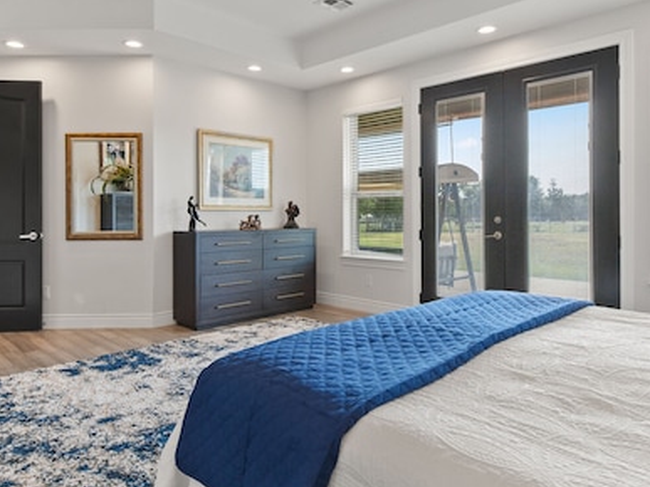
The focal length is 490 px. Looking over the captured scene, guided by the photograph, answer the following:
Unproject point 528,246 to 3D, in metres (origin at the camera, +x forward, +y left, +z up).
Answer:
(4.29, -1.77, -0.01)

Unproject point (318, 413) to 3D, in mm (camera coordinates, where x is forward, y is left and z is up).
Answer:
(1197, 17, -405)

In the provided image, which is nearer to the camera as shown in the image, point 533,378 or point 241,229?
point 533,378

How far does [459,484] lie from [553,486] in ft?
0.53

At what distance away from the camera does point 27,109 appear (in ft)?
14.7

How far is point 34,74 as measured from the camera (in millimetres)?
4596

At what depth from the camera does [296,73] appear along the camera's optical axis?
5255 mm

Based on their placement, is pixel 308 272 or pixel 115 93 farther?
pixel 308 272

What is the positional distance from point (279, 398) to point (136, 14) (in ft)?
12.4

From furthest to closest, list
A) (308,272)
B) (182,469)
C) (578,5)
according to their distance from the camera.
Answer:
(308,272) → (578,5) → (182,469)

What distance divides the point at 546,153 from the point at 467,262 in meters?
1.24

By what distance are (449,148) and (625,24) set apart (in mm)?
1726

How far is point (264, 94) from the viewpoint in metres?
5.61

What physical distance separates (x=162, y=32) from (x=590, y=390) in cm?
403

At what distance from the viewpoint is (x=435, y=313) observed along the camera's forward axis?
2.17 metres

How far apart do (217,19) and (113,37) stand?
925 mm

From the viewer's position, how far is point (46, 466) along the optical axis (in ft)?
7.09

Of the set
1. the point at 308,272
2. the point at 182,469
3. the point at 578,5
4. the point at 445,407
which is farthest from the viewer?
the point at 308,272

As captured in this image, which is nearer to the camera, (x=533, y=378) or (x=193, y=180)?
(x=533, y=378)

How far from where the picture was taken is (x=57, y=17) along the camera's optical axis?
390cm

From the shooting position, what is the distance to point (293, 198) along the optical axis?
5.98 m

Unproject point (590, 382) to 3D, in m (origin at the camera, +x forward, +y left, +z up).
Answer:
(1.39, -0.74, -0.38)

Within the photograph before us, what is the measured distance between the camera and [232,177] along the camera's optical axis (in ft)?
17.5
